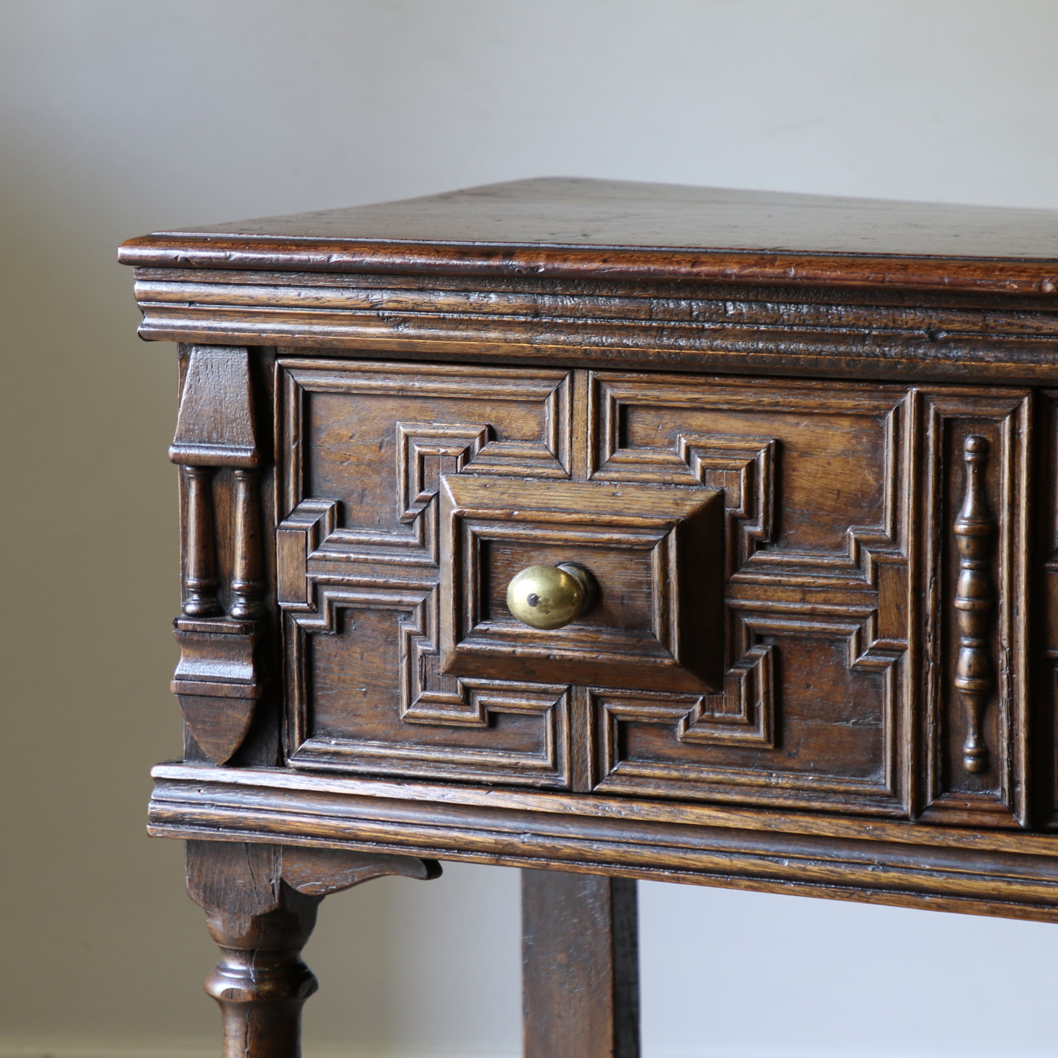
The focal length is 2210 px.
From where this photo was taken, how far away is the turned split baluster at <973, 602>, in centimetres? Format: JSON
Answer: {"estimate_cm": 98}
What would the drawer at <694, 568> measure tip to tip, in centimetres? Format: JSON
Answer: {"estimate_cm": 34}
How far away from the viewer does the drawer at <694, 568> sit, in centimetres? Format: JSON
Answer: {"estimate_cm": 101}
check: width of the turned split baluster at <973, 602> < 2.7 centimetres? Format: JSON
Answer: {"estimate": true}
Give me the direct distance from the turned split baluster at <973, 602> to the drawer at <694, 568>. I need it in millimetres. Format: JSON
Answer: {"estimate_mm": 125}
